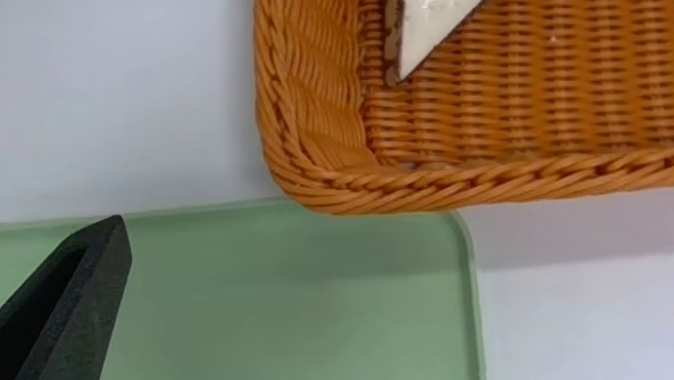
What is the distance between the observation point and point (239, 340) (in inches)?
14.30

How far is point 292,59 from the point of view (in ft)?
1.077

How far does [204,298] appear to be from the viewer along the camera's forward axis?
0.373 m

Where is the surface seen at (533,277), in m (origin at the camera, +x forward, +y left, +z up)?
(0.359, -0.096, -0.043)

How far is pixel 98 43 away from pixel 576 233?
0.286m

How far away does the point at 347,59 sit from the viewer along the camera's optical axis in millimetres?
386

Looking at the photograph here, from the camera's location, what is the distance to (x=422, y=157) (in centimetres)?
37.2

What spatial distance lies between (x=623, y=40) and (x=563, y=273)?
0.124m

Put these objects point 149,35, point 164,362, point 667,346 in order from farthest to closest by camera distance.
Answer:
1. point 149,35
2. point 164,362
3. point 667,346

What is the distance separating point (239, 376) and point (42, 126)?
0.607ft

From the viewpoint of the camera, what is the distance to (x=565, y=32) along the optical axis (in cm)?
38.9

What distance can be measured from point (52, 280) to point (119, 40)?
14.17 inches

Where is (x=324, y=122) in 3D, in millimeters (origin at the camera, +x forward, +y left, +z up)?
(340, 6, 30)

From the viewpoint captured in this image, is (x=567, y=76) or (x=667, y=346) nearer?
(x=667, y=346)

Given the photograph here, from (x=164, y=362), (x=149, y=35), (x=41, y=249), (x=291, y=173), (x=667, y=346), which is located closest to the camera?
(x=291, y=173)

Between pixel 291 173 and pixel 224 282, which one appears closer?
pixel 291 173

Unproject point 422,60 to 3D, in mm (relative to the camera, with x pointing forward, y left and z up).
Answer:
(357, -40, 60)

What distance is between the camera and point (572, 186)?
0.282m

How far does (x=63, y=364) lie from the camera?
9.0cm

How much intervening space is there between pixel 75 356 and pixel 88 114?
1.147 feet

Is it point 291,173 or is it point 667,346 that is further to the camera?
point 667,346

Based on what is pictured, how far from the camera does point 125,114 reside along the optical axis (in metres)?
0.419

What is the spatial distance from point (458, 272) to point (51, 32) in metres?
0.275
